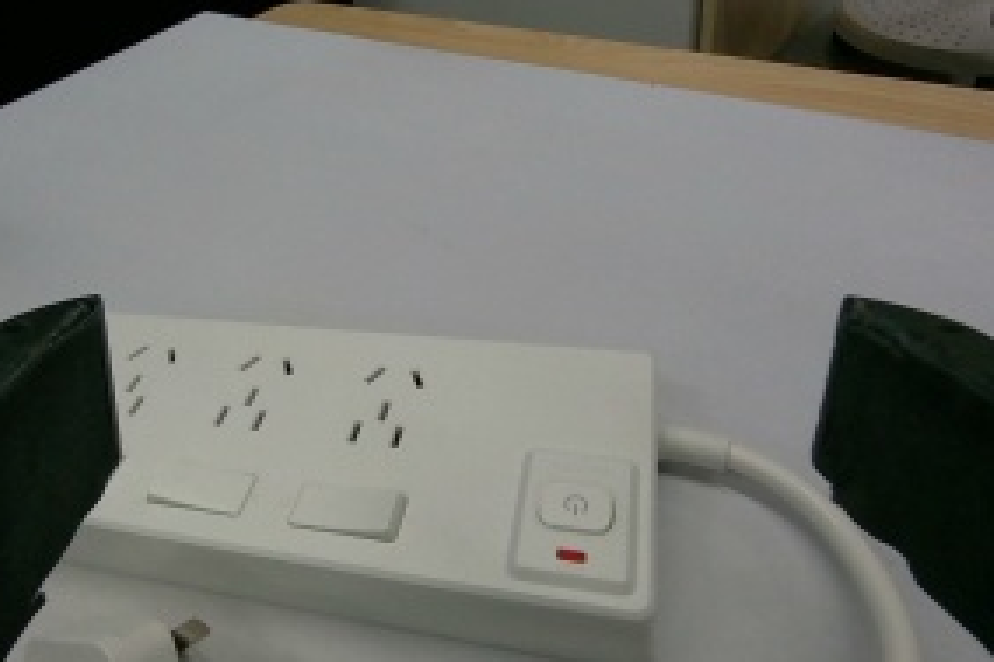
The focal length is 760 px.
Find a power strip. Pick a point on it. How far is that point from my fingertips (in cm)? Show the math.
Where the fingertips would meet: at (454, 317), depth ≈ 11.2 cm
Power strip: at (386, 478), depth ≈ 20.7 cm
Ahead = object depth - fingertip depth = 20.7 - 11.2 = 9.5 cm
Right of the fingertips ≈ -1.1 cm
Down from the fingertips ≈ 4.9 cm
Total distance = √(ahead² + right² + down²) = √(9.5² + (-1.1)² + 4.9²) = 10.7 cm
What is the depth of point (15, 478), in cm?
7.2
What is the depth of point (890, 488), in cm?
8.0
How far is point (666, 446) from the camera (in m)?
0.22
